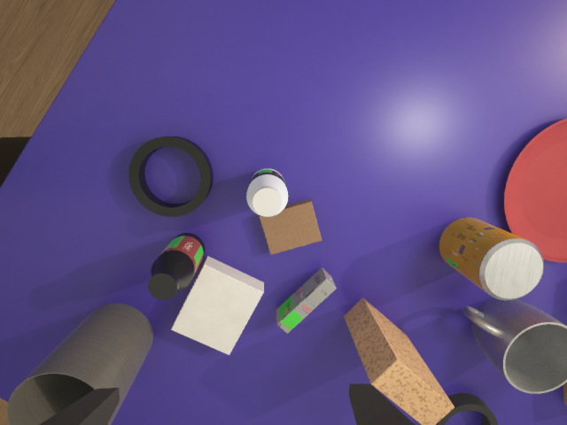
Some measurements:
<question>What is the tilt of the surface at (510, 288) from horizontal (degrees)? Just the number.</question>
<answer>0</answer>
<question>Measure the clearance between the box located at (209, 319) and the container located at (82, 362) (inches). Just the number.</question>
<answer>1.5</answer>
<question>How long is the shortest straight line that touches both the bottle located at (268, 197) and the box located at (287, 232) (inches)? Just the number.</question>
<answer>0.3</answer>
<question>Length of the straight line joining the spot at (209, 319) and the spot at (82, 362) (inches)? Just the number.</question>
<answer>6.1</answer>
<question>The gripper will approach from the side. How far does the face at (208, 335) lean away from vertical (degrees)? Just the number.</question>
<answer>90</answer>
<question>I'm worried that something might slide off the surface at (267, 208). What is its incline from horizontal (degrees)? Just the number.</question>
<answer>0</answer>
